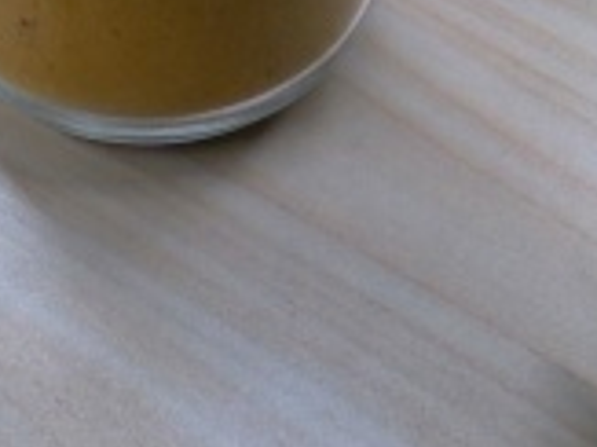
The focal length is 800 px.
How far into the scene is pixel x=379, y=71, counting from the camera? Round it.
18 centimeters
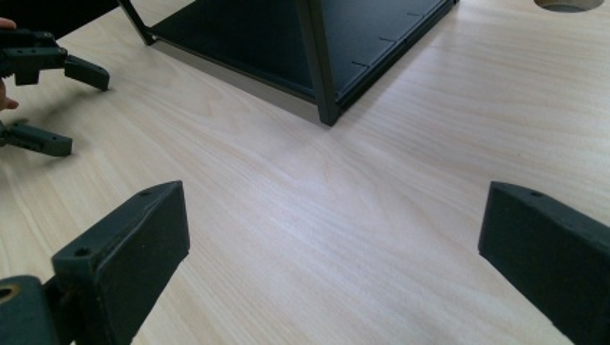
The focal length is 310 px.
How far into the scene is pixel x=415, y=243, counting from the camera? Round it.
16 centimeters
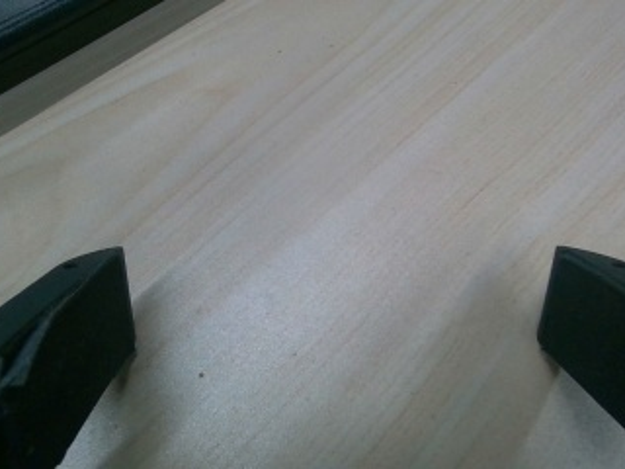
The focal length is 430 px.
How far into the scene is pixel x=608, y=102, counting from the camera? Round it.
17 centimeters
